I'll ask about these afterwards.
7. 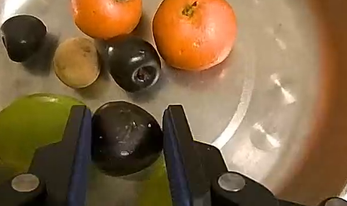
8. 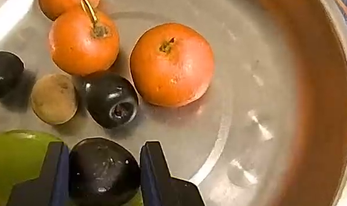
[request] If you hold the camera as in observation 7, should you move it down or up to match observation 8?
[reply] up
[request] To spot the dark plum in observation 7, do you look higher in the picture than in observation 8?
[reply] yes
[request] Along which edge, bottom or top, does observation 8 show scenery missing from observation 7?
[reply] top
